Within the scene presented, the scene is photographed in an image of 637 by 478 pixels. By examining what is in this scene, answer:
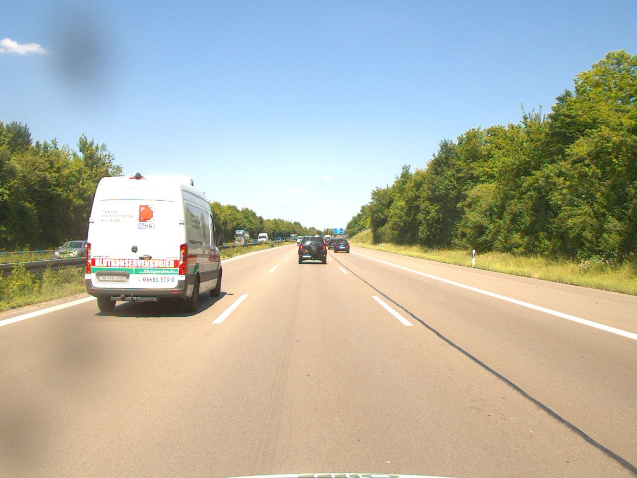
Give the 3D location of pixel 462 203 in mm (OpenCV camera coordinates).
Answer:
(11954, -2811, 53484)

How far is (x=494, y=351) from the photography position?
9.03 m

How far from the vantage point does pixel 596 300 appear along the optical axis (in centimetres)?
1731

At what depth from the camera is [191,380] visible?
6.97 metres

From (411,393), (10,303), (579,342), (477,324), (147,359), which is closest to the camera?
(411,393)

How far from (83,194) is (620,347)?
252 feet

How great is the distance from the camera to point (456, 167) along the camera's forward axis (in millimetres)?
62653

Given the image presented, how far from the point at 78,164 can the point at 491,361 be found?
7300 cm

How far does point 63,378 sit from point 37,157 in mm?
71202

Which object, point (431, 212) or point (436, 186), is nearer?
point (436, 186)

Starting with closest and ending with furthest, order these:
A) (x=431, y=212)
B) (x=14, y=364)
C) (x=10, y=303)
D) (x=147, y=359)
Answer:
(x=14, y=364)
(x=147, y=359)
(x=10, y=303)
(x=431, y=212)

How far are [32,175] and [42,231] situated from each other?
757 centimetres

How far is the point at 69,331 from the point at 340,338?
171 inches

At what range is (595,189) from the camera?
107ft

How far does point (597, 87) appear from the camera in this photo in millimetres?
35901

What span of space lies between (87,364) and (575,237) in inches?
1199

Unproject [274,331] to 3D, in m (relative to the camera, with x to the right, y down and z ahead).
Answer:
(-0.73, 1.45, 10.65)

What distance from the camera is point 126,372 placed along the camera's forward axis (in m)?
7.21

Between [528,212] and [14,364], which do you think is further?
[528,212]

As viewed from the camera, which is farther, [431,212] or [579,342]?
[431,212]

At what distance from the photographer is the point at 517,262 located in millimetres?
36425

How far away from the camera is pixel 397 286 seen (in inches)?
839

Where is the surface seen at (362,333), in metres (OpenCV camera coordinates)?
(0.72, 1.48, 10.61)
